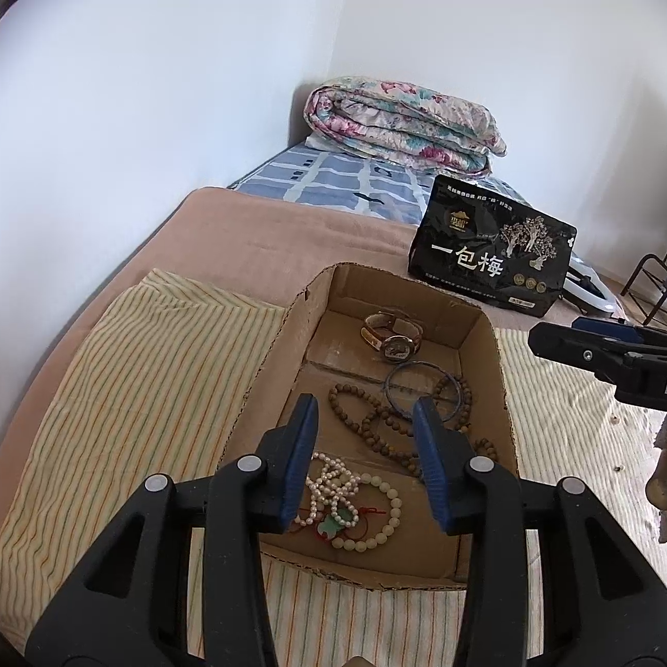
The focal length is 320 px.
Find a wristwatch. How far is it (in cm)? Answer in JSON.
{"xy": [394, 336], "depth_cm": 31.1}
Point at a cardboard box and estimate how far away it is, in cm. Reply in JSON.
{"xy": [317, 350], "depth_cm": 30.0}
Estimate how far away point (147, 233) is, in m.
0.394
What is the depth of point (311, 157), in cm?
95.1
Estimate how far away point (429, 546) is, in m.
0.188
